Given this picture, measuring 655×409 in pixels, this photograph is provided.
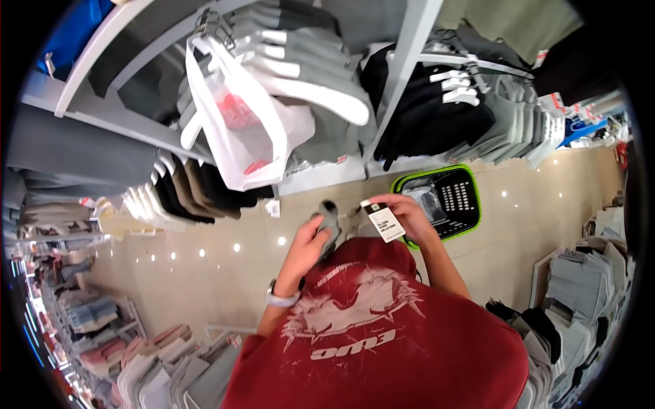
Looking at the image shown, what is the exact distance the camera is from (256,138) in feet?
1.751

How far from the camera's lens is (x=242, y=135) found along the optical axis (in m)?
0.529

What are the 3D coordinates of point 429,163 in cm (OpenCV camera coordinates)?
(73.6, -32.0, 131.3)

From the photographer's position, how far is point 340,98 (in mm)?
336

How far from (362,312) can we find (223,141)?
0.348 meters

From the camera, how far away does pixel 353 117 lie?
1.187 ft

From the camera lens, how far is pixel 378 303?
0.288m

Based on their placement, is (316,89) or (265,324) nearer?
(316,89)

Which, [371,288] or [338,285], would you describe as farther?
[338,285]

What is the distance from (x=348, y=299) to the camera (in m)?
0.329

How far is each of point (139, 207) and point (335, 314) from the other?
102.4 cm

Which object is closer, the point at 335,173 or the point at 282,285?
the point at 282,285

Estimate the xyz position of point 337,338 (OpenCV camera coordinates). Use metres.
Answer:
(0.018, 0.185, 0.256)

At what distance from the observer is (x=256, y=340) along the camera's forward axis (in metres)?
0.295

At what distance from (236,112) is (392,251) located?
46.5cm

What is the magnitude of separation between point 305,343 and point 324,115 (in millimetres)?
508

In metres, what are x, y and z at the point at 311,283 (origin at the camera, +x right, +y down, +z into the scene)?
(-0.028, 0.158, 0.424)

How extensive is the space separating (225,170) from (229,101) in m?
0.123

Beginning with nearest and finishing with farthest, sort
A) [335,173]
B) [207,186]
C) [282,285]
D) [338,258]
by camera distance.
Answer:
[282,285]
[338,258]
[207,186]
[335,173]

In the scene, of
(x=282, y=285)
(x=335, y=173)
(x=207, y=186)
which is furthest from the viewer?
(x=335, y=173)

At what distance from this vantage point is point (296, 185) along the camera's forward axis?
4.586 ft

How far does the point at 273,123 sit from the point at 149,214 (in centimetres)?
88.2

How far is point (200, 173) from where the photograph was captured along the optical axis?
667mm
